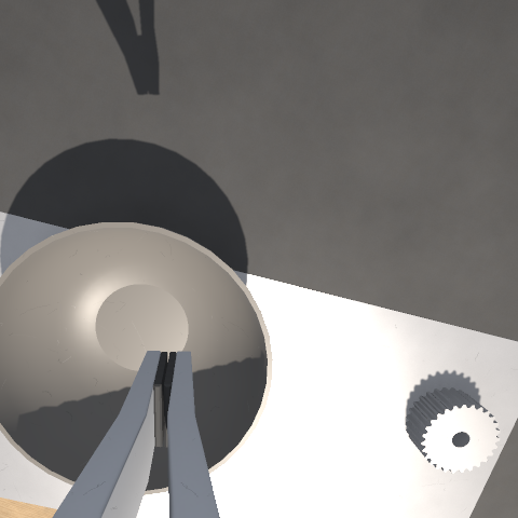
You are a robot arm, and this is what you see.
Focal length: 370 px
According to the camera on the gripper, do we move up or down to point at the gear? down
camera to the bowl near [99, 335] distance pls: 27.8 centimetres
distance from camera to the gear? 27.2 centimetres
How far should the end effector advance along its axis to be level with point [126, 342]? 15.5 centimetres
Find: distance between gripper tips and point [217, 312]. 15.2 centimetres
